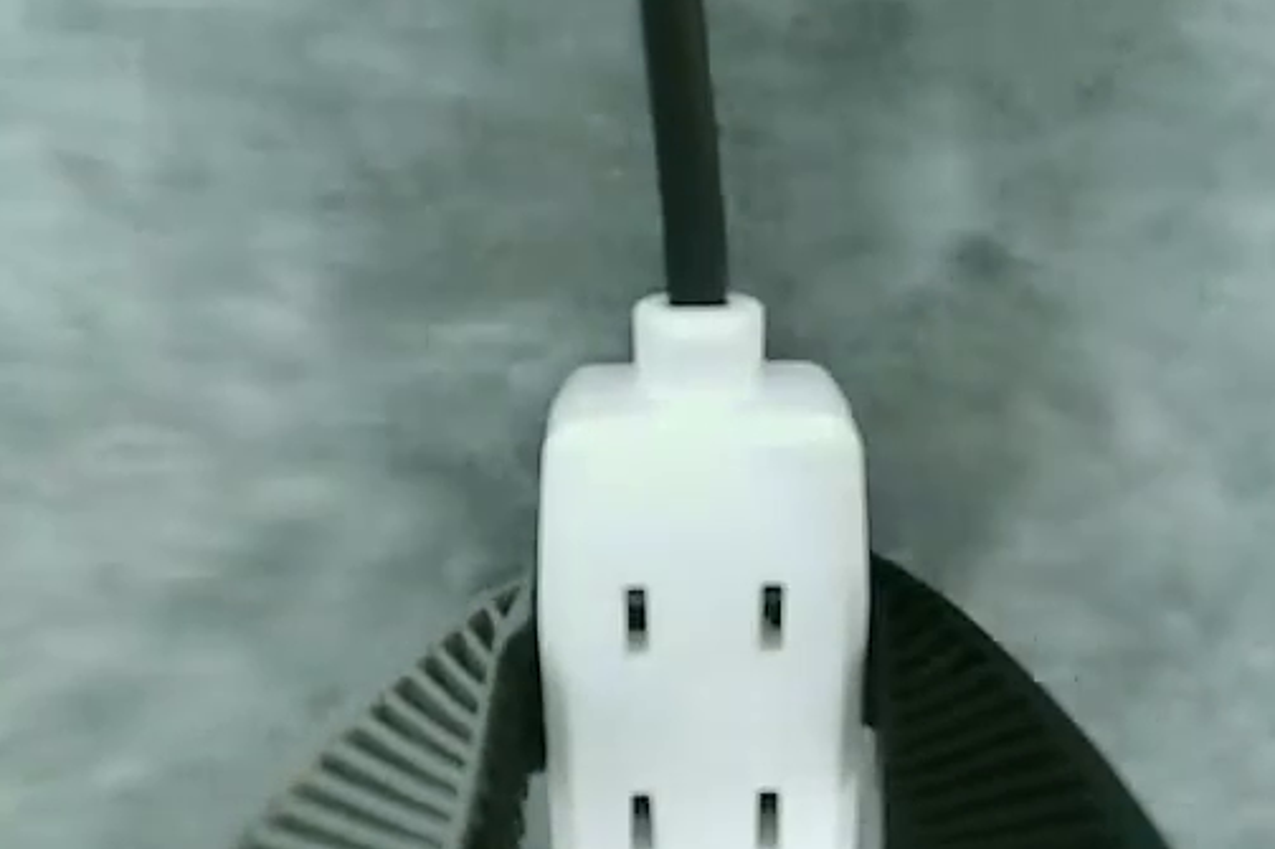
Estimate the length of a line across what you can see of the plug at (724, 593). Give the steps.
Physical span ≈ 2.8 cm
Opposite edges: (538, 593), (868, 593)
Span in pixels = 868 − 538 = 330 px
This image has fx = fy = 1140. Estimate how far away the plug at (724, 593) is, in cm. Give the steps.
Depth = focal length × physical span ÷ span in pixels = 1140 × 2.8 ÷ 330 = 9.7 cm
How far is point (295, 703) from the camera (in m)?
0.12
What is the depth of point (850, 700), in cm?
10.1
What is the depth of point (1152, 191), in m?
0.11
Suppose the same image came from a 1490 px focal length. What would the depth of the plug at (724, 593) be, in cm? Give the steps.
Depth = focal length × physical span ÷ span in pixels = 1490 × 2.8 ÷ 330 = 12.6 cm
